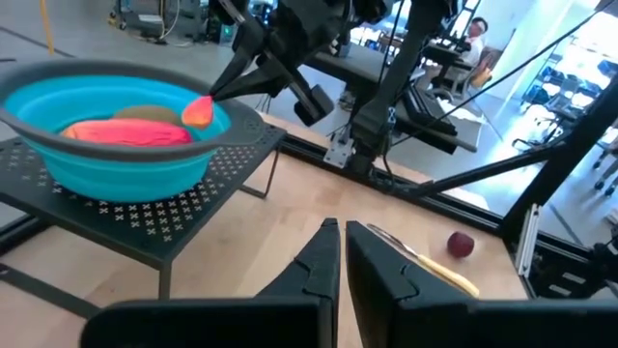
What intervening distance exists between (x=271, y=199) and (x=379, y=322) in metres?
0.519

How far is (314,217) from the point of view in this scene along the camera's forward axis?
0.572 m

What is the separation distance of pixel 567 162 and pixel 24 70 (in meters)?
0.810

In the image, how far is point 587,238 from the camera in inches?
102.97

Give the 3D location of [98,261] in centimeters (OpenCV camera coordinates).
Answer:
(-25.9, 10.3, 37.7)

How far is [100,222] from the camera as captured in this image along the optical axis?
0.847 ft

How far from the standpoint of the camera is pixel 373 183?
717 millimetres

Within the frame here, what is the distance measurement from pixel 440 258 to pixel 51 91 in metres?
0.611

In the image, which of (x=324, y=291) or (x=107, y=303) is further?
(x=107, y=303)

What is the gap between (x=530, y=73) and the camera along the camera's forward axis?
13.651ft

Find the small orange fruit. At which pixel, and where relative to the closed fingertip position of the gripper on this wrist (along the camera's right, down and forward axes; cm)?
(198, 108), offset (-12.8, -9.0, 21.5)

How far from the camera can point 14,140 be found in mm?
308

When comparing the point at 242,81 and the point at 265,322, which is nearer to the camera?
the point at 265,322

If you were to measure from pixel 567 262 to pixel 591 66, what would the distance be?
14.843ft

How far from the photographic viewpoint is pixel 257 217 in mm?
525

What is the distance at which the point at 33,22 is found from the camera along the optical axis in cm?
323.5

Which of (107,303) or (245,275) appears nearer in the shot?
(107,303)

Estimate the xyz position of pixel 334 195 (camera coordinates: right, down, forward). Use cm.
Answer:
(4.8, 3.8, 65.0)
